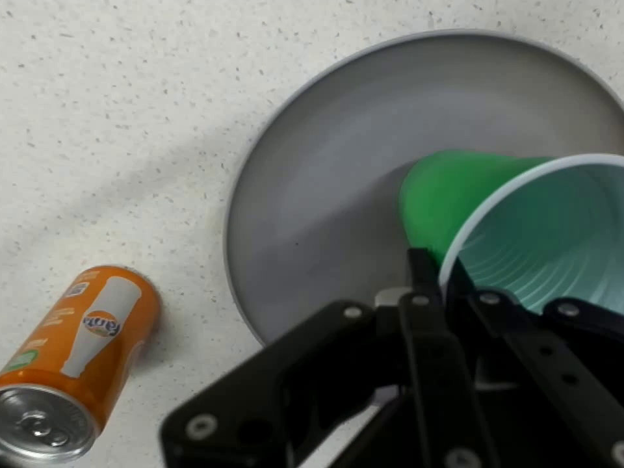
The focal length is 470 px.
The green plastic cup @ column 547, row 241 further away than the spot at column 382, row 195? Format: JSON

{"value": false}

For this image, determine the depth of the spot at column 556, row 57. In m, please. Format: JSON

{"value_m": 0.236}

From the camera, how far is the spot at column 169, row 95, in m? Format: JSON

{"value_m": 0.265}

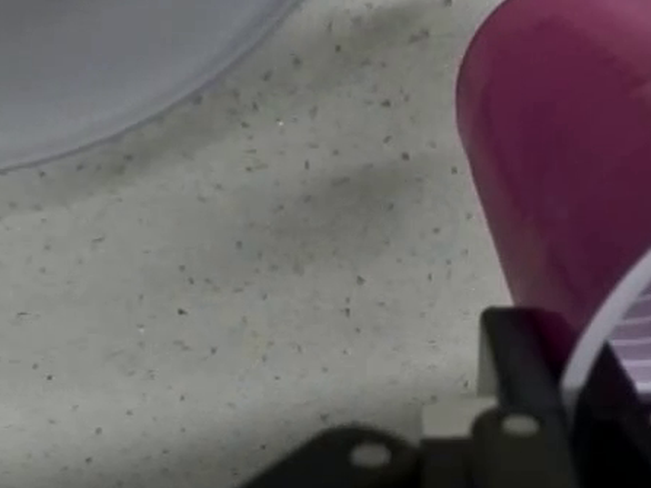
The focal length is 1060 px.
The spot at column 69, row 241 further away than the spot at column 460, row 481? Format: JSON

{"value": true}

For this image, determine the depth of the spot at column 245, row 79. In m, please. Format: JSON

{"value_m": 0.302}

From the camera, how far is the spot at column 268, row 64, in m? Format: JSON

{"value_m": 0.300}

